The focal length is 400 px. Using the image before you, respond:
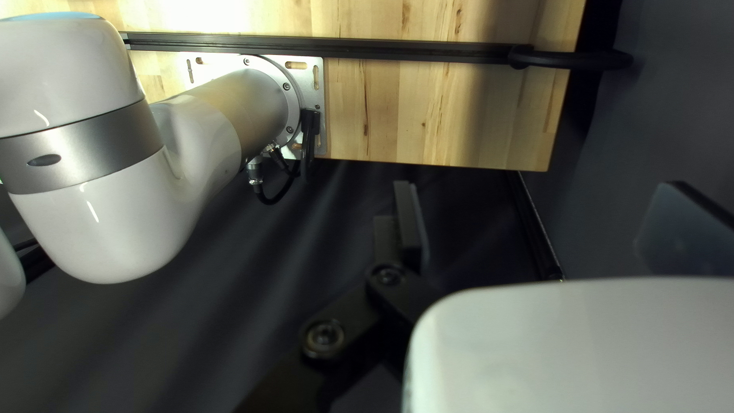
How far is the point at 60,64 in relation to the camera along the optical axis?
0.750ft

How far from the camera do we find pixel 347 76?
497mm

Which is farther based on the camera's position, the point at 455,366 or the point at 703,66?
the point at 703,66

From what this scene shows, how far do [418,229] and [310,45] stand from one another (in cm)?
42.0

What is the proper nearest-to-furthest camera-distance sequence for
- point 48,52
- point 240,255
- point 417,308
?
point 417,308 → point 48,52 → point 240,255

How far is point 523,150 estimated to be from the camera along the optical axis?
0.50m

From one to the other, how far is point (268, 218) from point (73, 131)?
580 millimetres

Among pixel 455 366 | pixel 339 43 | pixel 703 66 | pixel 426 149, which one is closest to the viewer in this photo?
pixel 455 366

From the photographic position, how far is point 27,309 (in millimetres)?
580

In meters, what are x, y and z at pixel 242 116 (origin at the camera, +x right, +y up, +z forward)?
(-0.119, 0.086, 0.397)

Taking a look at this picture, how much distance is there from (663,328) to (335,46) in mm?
465

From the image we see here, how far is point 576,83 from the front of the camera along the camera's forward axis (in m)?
0.61

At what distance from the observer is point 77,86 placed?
235 mm

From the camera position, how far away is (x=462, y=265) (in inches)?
26.82

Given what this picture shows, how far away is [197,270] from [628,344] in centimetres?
68.5

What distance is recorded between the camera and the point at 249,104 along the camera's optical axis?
16.37 inches

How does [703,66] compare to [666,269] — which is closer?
[666,269]

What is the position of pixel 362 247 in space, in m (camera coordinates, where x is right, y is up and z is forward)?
(-0.001, -0.081, 0.752)

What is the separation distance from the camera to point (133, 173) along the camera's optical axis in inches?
10.47

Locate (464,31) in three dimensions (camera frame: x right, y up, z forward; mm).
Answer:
(112, 193, 453)

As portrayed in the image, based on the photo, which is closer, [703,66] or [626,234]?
[703,66]

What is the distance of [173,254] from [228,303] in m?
0.32

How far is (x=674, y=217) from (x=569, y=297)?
8.4 centimetres
